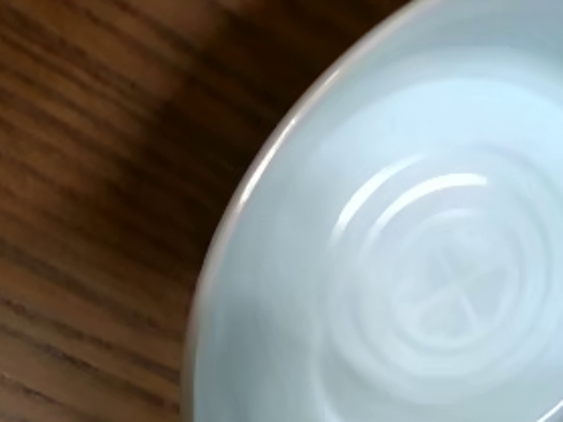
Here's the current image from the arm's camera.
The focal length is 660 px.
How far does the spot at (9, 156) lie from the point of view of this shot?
4.6 inches, roughly.

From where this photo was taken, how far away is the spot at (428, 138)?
Close to 4.7 inches.

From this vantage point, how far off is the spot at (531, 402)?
Its depth is about 5.6 inches.

